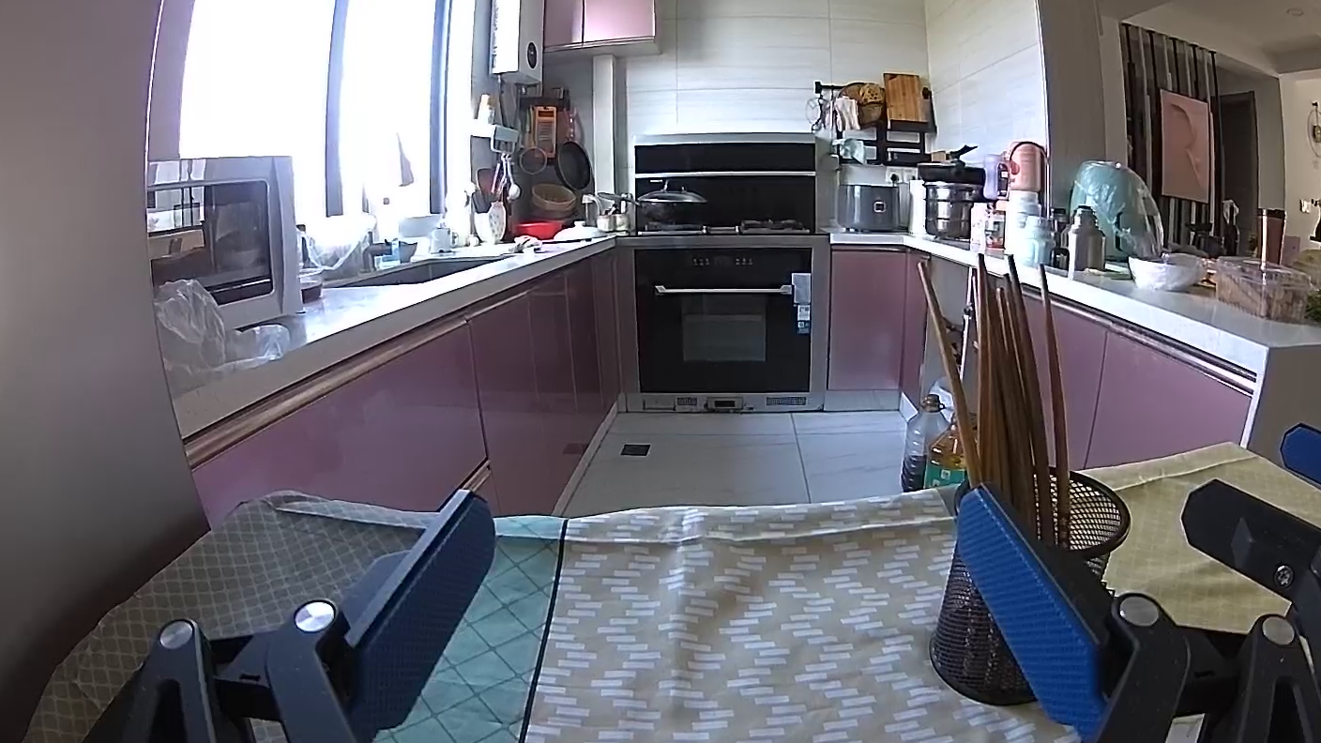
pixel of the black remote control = Black remote control not visible
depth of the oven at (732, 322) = 2.46 m
